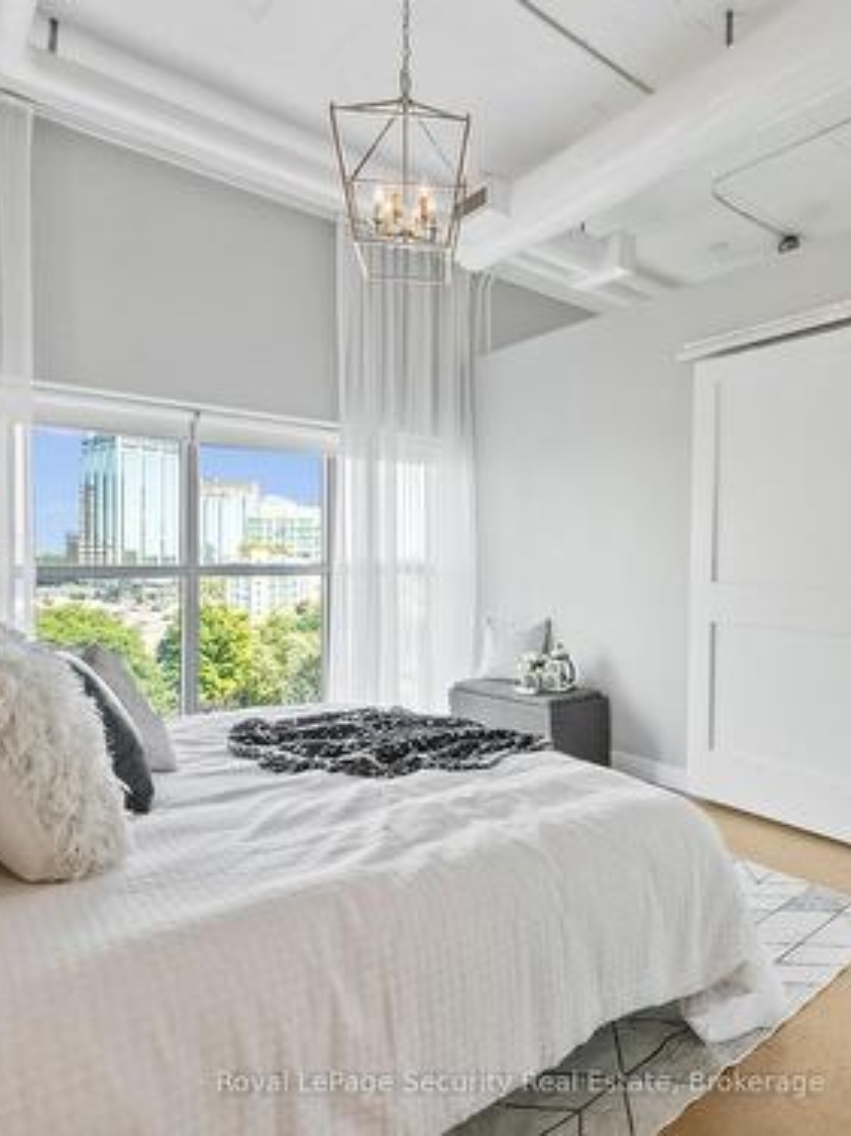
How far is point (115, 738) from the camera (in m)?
1.669
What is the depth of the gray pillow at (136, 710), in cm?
209.0
